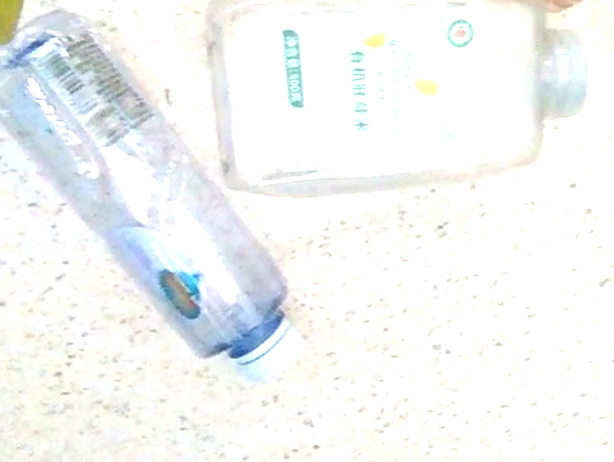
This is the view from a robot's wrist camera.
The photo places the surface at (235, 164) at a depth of 25.1 cm.
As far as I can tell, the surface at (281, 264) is 31.5 cm from the camera.
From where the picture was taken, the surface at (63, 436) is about 33.1 cm away.
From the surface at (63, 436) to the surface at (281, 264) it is 15.2 cm.
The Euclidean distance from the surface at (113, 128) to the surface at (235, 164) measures 5.0 cm.
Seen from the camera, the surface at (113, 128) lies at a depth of 24.2 cm.
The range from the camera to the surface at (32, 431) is 32.9 cm.
